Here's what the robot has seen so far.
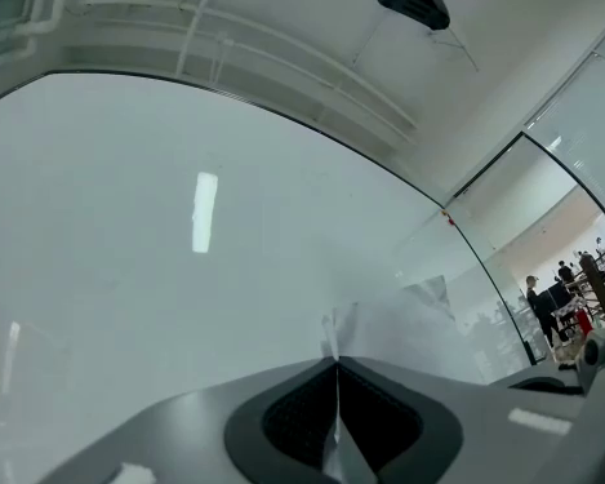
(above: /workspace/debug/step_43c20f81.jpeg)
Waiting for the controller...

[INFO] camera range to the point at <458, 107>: 62.8 inches
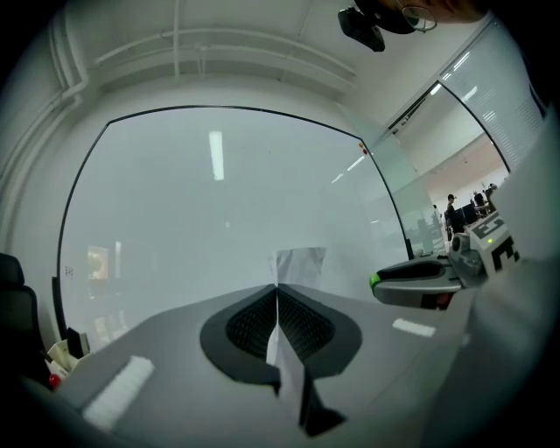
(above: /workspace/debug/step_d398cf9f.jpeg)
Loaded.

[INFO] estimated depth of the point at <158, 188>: 8.8 inches
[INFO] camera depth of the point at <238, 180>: 11.2 inches
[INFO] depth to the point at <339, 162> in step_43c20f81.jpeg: 13.3 inches
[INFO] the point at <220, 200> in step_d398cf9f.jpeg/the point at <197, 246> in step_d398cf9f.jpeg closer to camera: The point at <197, 246> in step_d398cf9f.jpeg
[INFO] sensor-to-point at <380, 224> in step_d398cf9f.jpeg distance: 16.1 inches
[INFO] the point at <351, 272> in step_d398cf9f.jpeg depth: 12.1 inches
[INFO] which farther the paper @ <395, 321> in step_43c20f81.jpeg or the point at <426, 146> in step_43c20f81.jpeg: The point at <426, 146> in step_43c20f81.jpeg
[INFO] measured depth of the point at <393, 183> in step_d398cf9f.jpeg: 26.6 inches
